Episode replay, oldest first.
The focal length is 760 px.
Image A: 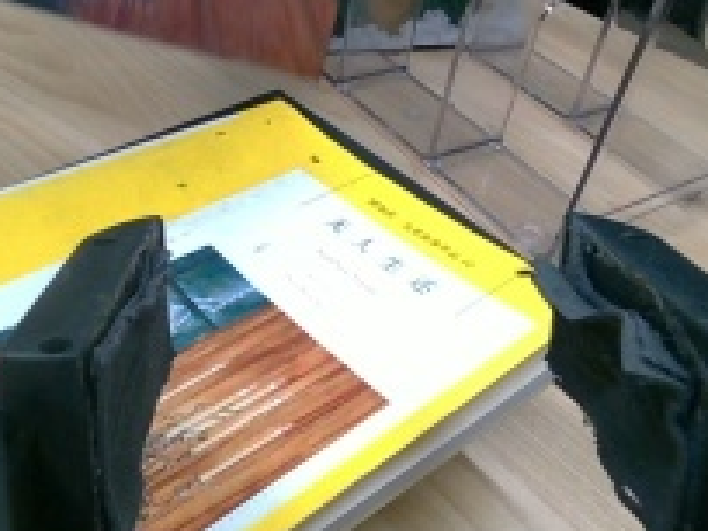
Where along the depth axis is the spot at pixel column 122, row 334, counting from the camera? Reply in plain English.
Looking through the camera, the spot at pixel column 122, row 334 is about 7.6 cm away.
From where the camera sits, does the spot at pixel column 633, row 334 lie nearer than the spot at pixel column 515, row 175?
yes
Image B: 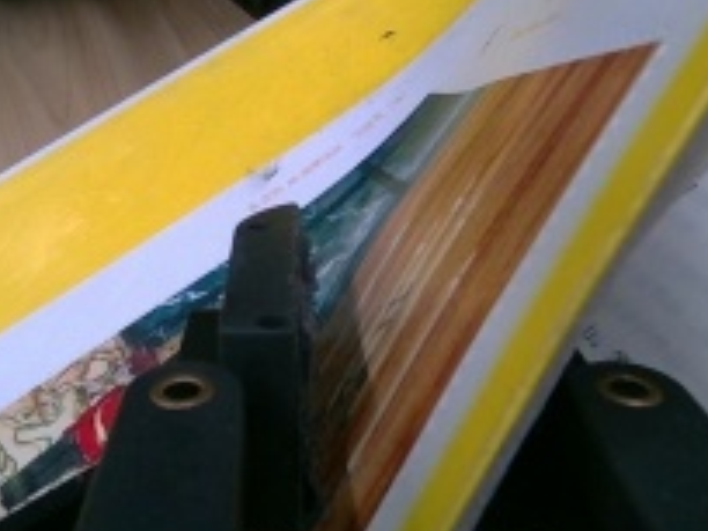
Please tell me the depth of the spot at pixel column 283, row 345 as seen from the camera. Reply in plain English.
The z-distance from the camera to the spot at pixel column 283, row 345 is 7.3 cm.
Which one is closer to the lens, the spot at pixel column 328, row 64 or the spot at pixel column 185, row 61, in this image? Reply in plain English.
Between the spot at pixel column 328, row 64 and the spot at pixel column 185, row 61, the one that comes first in depth is the spot at pixel column 328, row 64.
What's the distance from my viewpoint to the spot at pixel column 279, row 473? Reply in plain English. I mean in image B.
The depth at the spot at pixel column 279, row 473 is 7.4 cm.
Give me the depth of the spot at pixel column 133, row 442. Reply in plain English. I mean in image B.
The camera is separated from the spot at pixel column 133, row 442 by 6.1 cm.
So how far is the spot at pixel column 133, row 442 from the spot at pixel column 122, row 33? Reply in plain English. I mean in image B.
The distance separating the spot at pixel column 133, row 442 and the spot at pixel column 122, row 33 is roughly 24.0 cm.
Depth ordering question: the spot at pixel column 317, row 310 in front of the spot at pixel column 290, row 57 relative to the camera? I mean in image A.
yes
